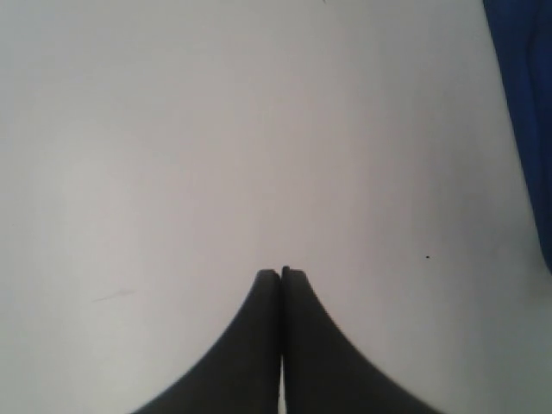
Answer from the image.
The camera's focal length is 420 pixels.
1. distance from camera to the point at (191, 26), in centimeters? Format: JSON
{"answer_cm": 28.0}
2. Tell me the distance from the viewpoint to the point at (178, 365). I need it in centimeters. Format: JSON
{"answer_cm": 26.7}
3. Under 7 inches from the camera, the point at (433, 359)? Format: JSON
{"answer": false}
